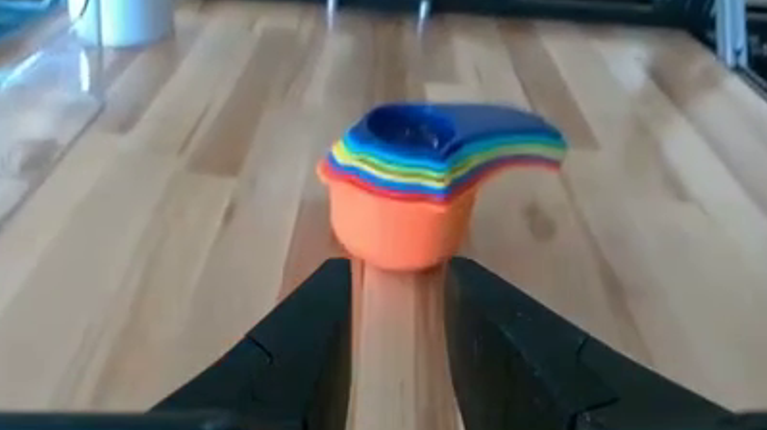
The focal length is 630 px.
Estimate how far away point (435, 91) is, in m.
0.550
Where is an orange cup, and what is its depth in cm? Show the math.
Location: (396, 233)
Opposite edges: (330, 213), (464, 235)
Apparent span = sqrt((464 - 330)^2 + (235 - 213)^2) = 136 px
Physical span ≈ 7.4 cm
Distance = focal length * physical span / apparent span = 630 * 7.4 / 136 = 34.3 cm
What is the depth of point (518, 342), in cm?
7.4
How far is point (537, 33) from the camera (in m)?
0.691
